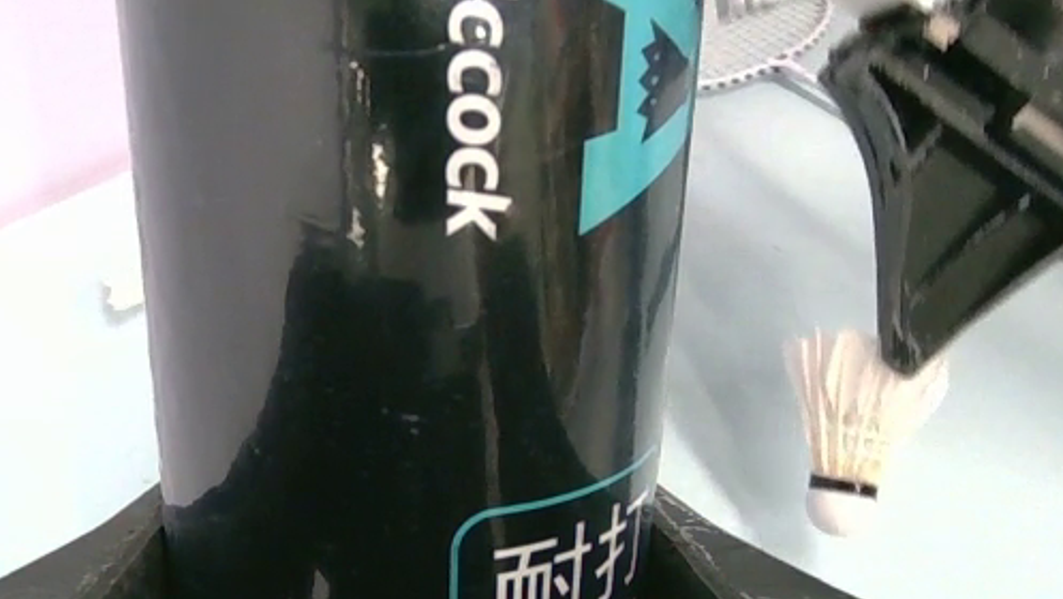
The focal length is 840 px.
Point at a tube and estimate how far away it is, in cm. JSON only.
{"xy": [411, 73], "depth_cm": 7.2}
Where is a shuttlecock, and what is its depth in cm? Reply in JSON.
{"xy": [863, 405], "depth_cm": 34.0}
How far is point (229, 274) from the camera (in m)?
0.082
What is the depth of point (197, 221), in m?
0.083
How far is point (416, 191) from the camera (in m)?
0.075
